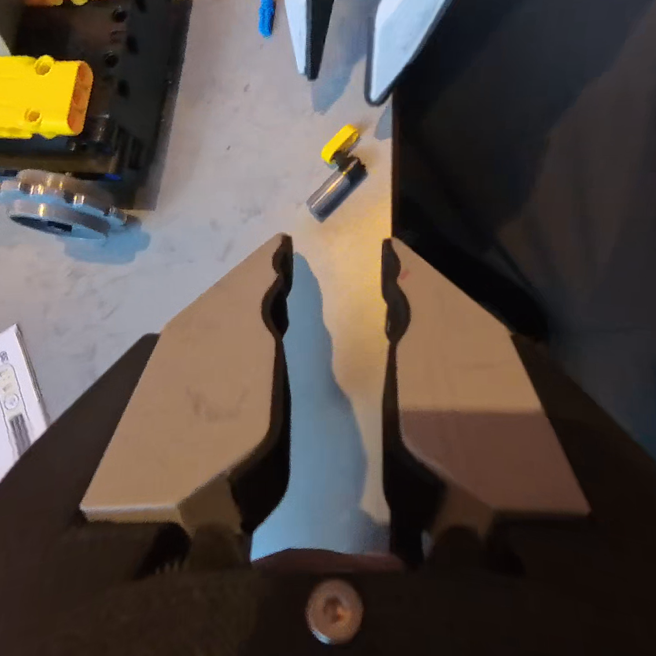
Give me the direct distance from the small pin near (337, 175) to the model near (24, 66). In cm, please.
10.5 centimeters

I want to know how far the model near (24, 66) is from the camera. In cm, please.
14.4 centimeters

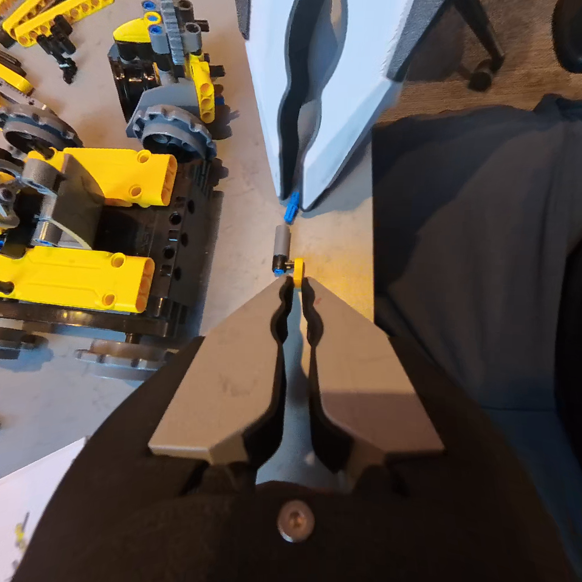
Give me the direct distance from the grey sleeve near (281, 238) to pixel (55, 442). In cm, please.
15.6 centimeters

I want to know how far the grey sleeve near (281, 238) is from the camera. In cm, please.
15.6 centimeters

